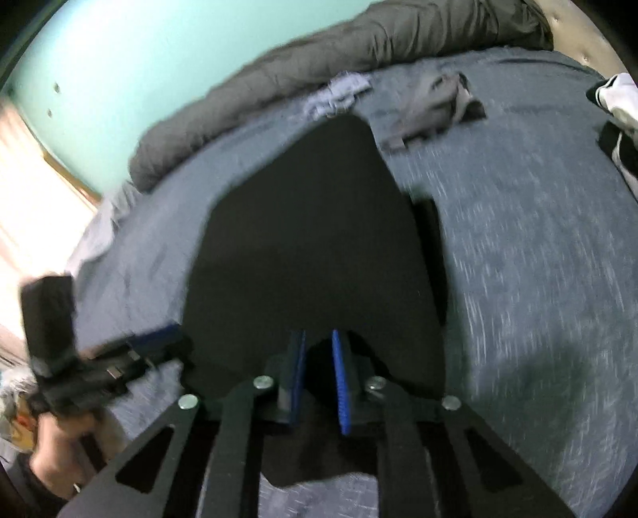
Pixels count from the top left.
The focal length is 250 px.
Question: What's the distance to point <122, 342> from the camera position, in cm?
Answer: 18.1 centimetres

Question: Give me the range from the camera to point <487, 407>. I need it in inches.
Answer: 4.3 inches

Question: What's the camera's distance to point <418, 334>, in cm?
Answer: 10.5 centimetres

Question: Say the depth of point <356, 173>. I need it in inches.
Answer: 5.7 inches

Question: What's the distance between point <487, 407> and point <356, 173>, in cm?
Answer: 17.2 centimetres

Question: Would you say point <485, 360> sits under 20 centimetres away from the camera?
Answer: Yes

